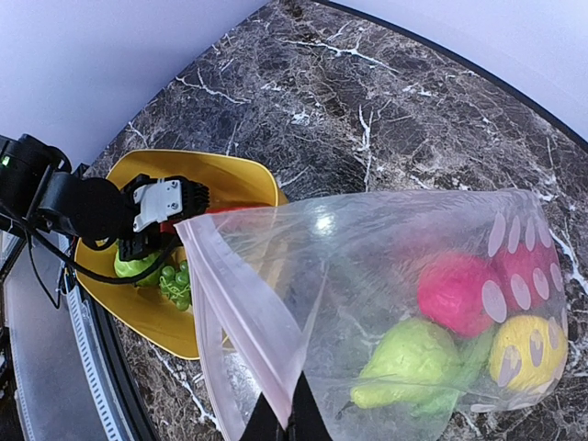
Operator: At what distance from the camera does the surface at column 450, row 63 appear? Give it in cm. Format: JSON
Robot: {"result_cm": 39}
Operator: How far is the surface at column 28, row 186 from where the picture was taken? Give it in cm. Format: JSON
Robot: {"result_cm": 24}
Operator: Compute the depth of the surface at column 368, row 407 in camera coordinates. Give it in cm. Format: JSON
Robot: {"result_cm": 20}
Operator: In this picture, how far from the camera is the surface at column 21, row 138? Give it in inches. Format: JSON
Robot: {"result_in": 9}
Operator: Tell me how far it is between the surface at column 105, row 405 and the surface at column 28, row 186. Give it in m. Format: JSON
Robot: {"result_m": 0.40}
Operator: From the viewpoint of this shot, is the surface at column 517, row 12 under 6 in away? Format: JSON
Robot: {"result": false}
